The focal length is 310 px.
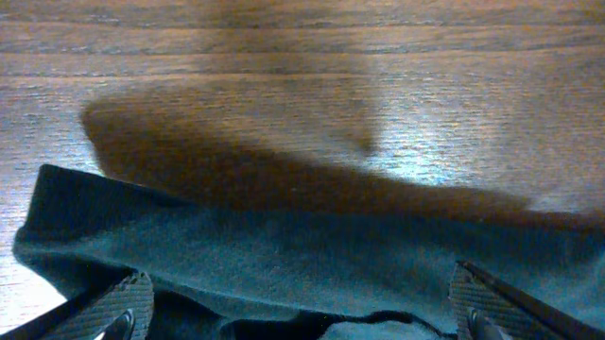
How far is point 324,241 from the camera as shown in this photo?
0.115 m

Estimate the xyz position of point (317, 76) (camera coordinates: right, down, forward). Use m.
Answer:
(0.004, -0.028, 0.092)

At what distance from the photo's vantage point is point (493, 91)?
0.330 feet

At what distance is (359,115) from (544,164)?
81 mm

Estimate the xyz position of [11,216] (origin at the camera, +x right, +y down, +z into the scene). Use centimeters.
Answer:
(-10.4, 1.6, 10.8)

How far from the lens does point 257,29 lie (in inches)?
3.29

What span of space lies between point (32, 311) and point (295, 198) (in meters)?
0.131

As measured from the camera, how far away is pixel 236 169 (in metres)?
0.107

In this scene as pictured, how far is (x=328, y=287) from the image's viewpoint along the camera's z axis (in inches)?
4.58

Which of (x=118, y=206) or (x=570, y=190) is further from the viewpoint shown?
(x=570, y=190)

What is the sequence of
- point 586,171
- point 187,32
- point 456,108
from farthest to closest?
point 586,171
point 456,108
point 187,32

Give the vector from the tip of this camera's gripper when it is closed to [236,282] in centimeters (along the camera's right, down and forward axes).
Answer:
(-2.3, 0.6, 1.4)

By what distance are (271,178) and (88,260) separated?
6.3cm

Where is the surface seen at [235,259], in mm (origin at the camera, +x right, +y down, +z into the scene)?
(-24, 31, 106)

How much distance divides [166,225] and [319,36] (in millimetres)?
74

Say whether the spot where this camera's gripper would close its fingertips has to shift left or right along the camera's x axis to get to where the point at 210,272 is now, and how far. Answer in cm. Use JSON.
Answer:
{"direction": "left", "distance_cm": 3.1}

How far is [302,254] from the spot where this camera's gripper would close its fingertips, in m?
0.017

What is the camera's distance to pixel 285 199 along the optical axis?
11.7 cm

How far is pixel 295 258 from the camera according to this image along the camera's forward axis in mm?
112

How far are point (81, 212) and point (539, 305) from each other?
121 mm

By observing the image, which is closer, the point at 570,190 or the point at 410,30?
the point at 410,30

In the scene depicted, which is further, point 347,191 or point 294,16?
point 347,191

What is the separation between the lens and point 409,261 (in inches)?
4.84

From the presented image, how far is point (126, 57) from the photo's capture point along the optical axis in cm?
8.4

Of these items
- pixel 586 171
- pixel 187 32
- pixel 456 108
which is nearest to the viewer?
pixel 187 32

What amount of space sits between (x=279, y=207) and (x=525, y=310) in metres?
0.079

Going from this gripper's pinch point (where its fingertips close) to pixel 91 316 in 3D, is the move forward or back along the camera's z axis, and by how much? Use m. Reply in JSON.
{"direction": "back", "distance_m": 0.027}
